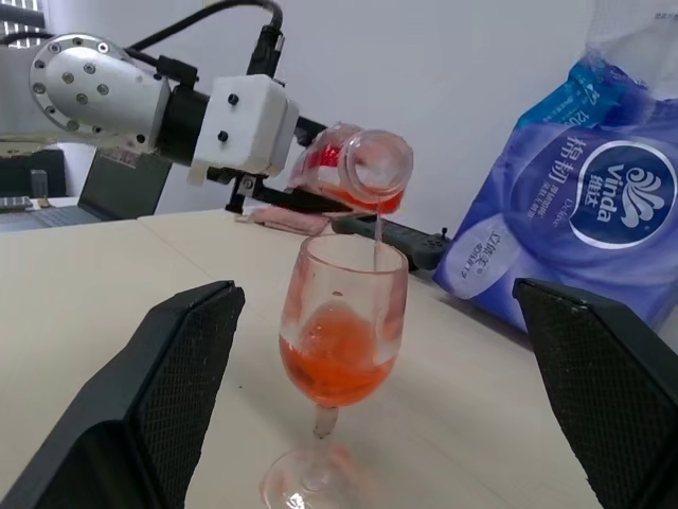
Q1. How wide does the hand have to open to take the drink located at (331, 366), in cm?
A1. ~5.6 cm.

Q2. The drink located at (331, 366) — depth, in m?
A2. ~0.226 m.

